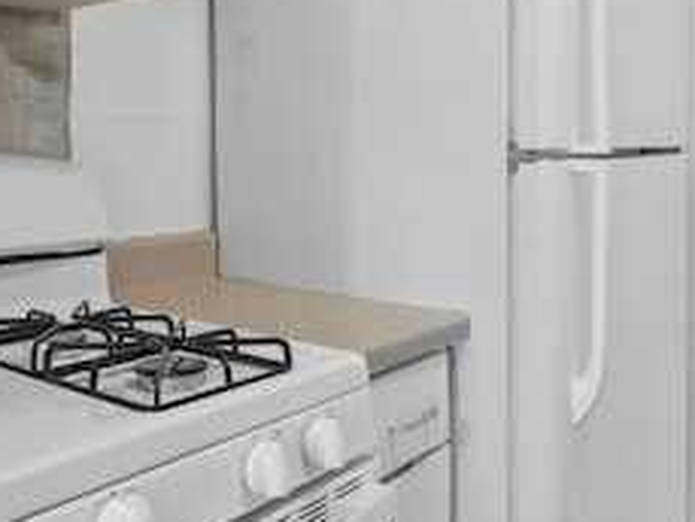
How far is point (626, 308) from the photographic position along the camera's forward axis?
1575 mm

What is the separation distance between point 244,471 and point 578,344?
28.1 inches

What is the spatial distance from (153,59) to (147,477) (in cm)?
111

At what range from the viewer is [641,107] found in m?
1.60

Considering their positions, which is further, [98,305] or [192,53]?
[192,53]

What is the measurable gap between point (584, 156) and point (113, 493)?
917 millimetres

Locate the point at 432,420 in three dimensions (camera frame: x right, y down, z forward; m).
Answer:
(0.13, 0.24, 1.37)

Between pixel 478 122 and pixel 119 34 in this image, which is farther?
pixel 119 34

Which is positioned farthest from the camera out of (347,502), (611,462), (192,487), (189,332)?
(611,462)

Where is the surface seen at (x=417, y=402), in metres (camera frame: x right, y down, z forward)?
(0.11, 0.21, 1.33)

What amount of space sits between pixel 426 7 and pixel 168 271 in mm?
759

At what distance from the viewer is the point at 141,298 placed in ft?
5.41

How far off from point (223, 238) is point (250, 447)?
96cm

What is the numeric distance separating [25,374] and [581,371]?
0.86 meters

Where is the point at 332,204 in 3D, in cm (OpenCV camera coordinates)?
(-3, -11, 159)

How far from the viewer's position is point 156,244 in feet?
5.67

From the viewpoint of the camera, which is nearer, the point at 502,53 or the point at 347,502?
the point at 347,502

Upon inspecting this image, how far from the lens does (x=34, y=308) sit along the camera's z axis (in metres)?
1.36

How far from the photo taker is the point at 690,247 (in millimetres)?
2008

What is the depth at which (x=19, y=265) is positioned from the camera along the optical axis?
4.42 ft

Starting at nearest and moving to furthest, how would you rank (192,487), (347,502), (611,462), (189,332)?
(192,487) < (347,502) < (189,332) < (611,462)

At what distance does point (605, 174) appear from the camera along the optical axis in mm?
1418

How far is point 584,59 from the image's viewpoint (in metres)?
1.39
